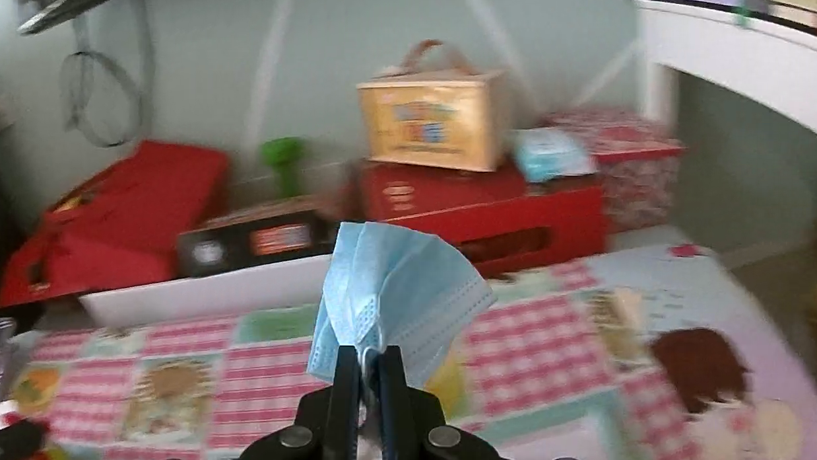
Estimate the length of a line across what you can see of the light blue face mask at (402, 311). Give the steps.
Actual size ≈ 4.8 cm
Endpoints: (323, 295), (465, 325)
Size in the image = √((465 - 323)² + (325 - 295)²) = 145 px
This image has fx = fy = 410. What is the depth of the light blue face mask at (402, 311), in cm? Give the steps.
Depth = focal length · actual size / size in the image = 410 · 4.8 / 145 = 13.6 cm
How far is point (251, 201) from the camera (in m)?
0.774
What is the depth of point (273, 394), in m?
0.360
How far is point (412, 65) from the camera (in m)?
0.584
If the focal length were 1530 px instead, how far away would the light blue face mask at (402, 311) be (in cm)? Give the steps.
Depth = focal length · actual size / size in the image = 1530 · 4.8 / 145 = 50.6 cm
